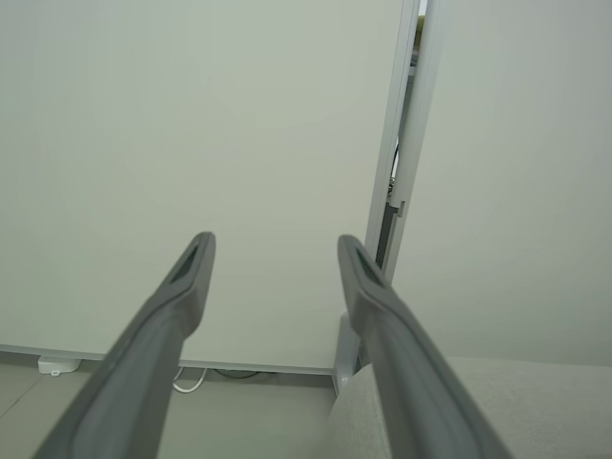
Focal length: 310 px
The point at (36, 398) nearer to the lens than the point at (187, 321)? -> No
distance the point at (187, 321) and the point at (549, 284) -> About 0.845 m
What's the depth of the point at (122, 275) in this frame? -> About 0.642 m
